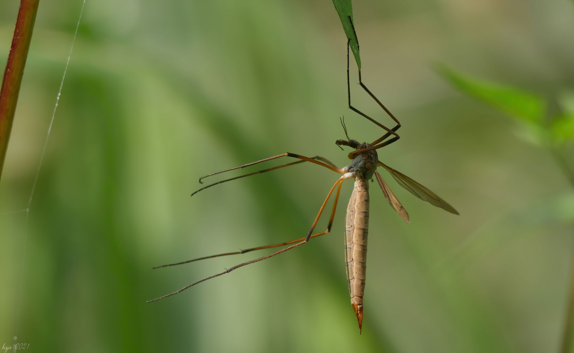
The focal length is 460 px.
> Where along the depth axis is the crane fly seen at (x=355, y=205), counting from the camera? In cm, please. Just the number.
6.5
